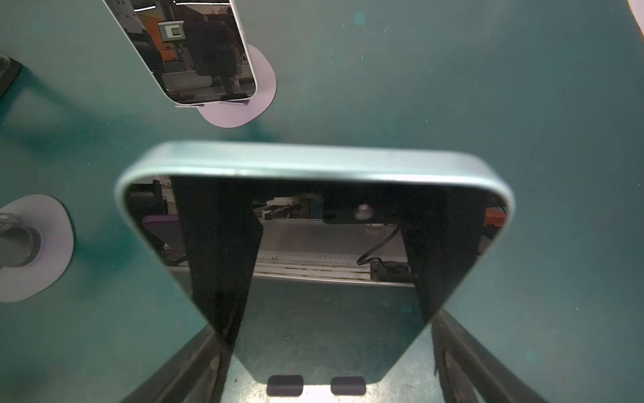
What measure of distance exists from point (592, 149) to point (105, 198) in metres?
0.464

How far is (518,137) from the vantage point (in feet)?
0.726

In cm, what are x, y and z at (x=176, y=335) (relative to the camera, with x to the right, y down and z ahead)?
(-13.1, 11.0, 18.8)

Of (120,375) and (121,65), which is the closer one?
(120,375)

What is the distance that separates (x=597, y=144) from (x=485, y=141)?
111mm

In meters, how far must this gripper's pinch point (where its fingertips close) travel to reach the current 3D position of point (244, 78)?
0.164

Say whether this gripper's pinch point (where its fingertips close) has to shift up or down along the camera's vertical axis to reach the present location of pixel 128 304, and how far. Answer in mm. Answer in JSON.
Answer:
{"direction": "down", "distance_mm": 37}

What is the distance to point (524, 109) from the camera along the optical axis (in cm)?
22.7

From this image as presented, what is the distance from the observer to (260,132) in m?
0.220

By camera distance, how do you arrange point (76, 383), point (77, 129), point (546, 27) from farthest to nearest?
point (546, 27)
point (77, 129)
point (76, 383)

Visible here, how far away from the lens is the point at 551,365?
0.612 feet

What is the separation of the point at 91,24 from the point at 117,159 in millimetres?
149

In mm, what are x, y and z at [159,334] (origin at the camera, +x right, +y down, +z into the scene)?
(-145, 110, 188)

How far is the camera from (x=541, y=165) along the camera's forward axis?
8.53 inches

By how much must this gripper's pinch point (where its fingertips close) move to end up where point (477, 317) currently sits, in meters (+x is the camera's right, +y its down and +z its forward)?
(0.124, 0.048, 0.099)

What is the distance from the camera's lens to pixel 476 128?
0.223m

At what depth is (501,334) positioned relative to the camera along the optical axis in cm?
19.1

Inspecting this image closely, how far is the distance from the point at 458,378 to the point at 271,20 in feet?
1.001

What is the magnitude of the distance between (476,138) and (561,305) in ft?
0.508

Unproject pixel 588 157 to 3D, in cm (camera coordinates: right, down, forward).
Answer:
(24.7, -3.3, 21.8)

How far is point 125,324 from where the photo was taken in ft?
0.621

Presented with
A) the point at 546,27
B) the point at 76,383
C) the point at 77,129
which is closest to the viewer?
the point at 76,383

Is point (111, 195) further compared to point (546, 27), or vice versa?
point (546, 27)

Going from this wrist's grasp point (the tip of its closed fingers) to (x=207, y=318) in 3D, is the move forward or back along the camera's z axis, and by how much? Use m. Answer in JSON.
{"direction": "back", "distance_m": 0.024}

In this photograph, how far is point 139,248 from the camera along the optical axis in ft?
0.657

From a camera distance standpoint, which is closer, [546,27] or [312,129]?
[312,129]

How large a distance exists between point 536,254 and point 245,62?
0.928 feet
